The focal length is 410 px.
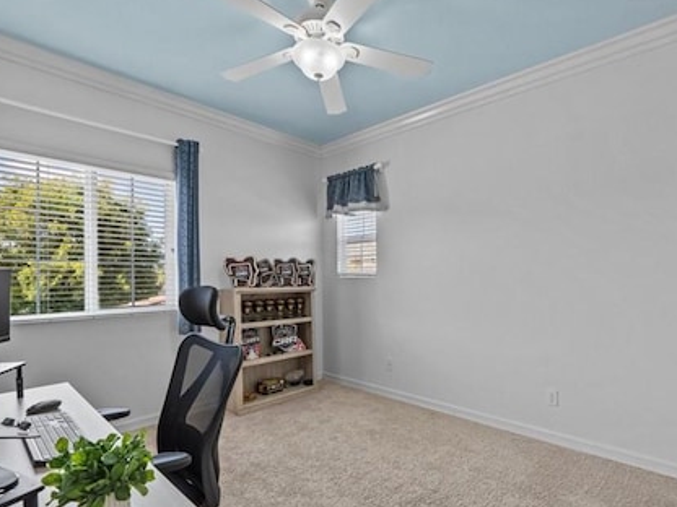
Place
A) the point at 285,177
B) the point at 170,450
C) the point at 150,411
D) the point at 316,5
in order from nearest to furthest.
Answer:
the point at 170,450
the point at 316,5
the point at 150,411
the point at 285,177

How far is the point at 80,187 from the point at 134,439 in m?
2.77

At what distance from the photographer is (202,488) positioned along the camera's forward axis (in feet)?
4.91

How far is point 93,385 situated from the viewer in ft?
10.2

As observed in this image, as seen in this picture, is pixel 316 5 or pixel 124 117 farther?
pixel 124 117

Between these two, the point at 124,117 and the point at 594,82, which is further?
the point at 124,117

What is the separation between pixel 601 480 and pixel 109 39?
408 cm

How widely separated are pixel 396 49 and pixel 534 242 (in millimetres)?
1676

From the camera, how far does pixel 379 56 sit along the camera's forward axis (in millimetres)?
2295

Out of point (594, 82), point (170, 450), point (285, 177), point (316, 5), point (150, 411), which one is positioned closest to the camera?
point (170, 450)

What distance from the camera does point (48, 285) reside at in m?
3.01

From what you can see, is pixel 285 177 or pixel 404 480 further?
pixel 285 177

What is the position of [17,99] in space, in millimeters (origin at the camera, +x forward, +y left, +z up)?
(2913, 2078, 984)

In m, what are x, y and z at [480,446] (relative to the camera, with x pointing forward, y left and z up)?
(2.76, -1.04, -1.39)

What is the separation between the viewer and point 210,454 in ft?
4.99

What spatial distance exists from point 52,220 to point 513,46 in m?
3.38

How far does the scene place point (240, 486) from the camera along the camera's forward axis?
7.66 ft

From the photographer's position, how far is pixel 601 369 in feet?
8.45

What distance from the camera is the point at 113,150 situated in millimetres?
3347

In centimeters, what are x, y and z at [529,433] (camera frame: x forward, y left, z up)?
(290, -146, -137)

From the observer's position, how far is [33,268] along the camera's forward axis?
2.96 m

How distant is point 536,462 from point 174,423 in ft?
7.31

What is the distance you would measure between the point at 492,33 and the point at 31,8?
8.76 ft
